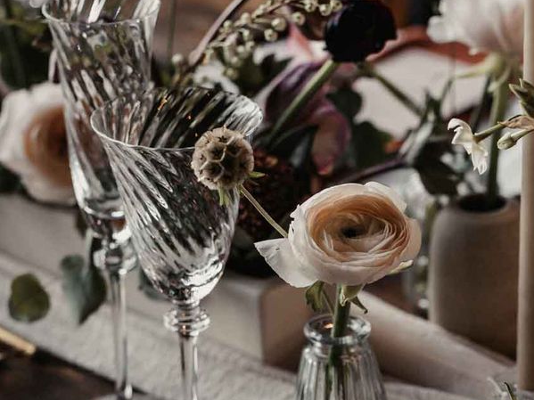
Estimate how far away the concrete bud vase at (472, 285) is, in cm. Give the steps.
Opposite edges: (483, 193), (479, 344)
Actual size ≈ 9.2 cm
Size in the image = sqrt((483 - 479)^2 + (344 - 193)^2) = 151 px
Focal length ≈ 2330 px
Distance from the camera = focal length * actual size / size in the image = 2330 * 9.2 / 151 = 142.0 cm
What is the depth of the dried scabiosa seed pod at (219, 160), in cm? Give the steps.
Opposite edges: (222, 127), (222, 193)
Actual size ≈ 3.3 cm
Size in the image = 193 - 127 = 66 px
Distance from the camera = focal length * actual size / size in the image = 2330 * 3.3 / 66 = 116.5 cm
